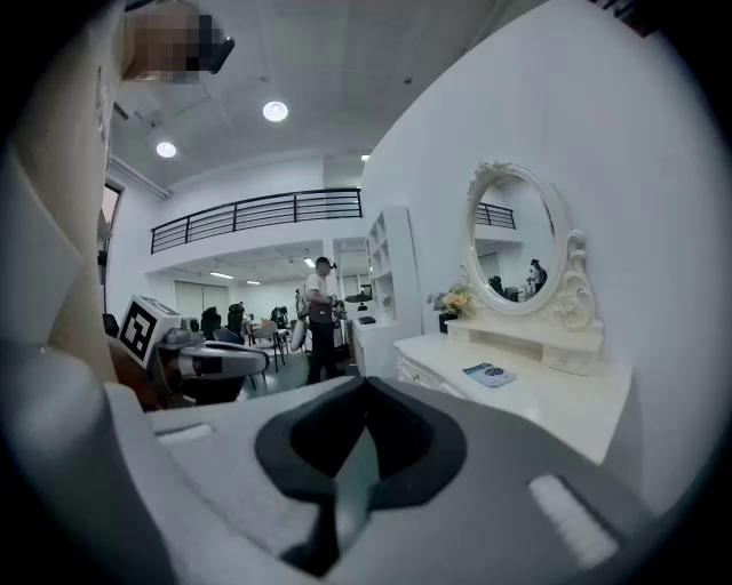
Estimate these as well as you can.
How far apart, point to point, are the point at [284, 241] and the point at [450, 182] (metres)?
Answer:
Approx. 3.7 metres
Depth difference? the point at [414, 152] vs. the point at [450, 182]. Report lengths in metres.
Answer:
Approx. 0.3 metres
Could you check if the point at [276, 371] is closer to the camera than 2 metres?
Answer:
No
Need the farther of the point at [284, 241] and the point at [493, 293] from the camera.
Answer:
The point at [284, 241]
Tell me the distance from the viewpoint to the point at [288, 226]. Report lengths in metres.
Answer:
Approx. 3.7 metres
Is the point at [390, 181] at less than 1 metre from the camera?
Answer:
No
